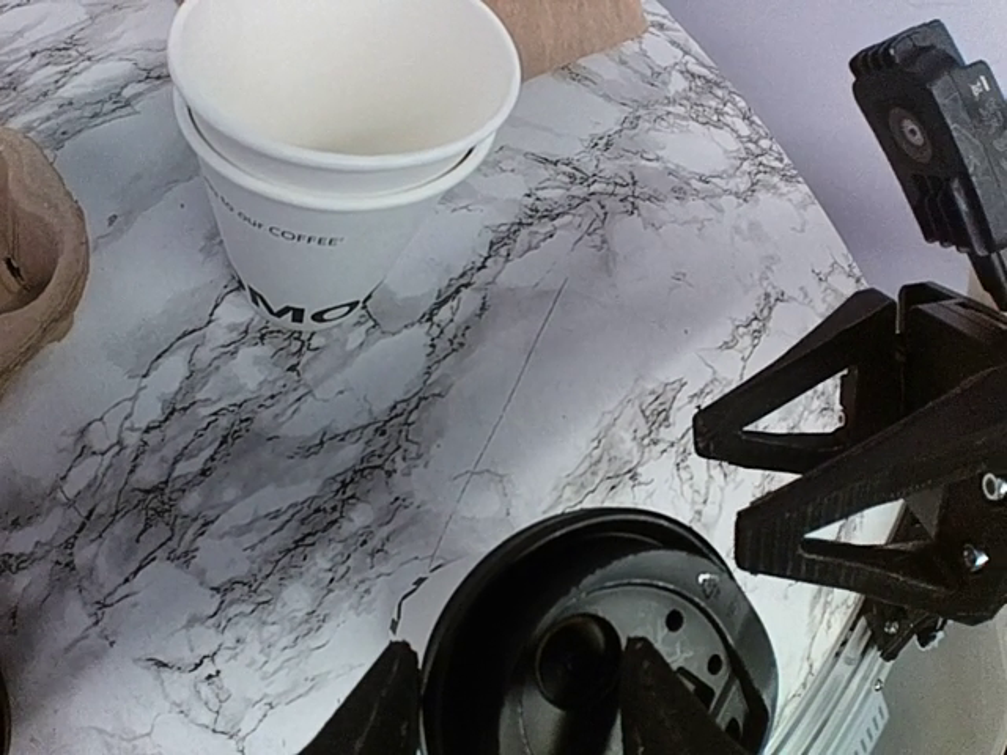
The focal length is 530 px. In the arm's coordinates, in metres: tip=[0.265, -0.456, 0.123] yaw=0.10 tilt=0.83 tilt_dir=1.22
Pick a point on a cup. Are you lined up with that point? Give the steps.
Cup: pixel (357, 98)
Where the gripper would land if it went straight down: (518, 664)
Gap right in the picture: about -0.040 m
Gap up in the picture: about 0.154 m
Picture right, in the arm's axes = (cos(yaw), sin(yaw)) = (cos(0.10), sin(0.10)) = (0.995, 0.100)
Picture up, in the arm's axes = (-sin(yaw), cos(yaw)) = (-0.100, 0.995)
Move = gap right * picture right + gap up * picture up = -0.040 * (0.995, 0.100) + 0.154 * (-0.100, 0.995) = (-0.055, 0.149) m
New position = tip + move = (0.265, -0.456) + (-0.055, 0.149) = (0.210, -0.307) m
Length of the move = sqrt((-0.055)^2 + 0.149^2) = 0.159 m
Lined up (within 0.02 m)? 0.159 >= 0.02, so no
